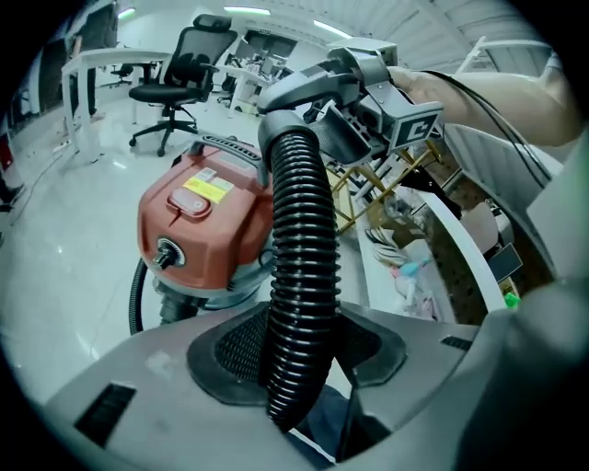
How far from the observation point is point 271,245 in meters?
0.258

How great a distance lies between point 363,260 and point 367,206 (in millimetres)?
315

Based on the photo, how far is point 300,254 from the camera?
75mm

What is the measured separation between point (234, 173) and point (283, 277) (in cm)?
20.5

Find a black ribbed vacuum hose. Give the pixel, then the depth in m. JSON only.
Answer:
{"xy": [299, 239], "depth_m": 0.076}

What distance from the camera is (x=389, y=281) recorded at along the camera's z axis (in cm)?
63.3

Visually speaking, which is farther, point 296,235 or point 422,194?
point 422,194

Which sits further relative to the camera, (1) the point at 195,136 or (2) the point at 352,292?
(1) the point at 195,136

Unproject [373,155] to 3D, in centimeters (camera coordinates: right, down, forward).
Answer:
(9.5, -10.0, 15.0)

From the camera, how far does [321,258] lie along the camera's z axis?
2.95 inches

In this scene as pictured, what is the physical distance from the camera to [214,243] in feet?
0.486

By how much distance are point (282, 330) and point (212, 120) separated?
234.8 cm

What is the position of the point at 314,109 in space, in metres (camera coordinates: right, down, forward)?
(0.247, -1.915, 1.680)

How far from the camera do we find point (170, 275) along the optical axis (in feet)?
0.493

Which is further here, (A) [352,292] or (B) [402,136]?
(A) [352,292]

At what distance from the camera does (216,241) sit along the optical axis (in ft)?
0.488

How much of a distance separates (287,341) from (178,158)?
29.3cm

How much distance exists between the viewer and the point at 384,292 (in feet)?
1.902
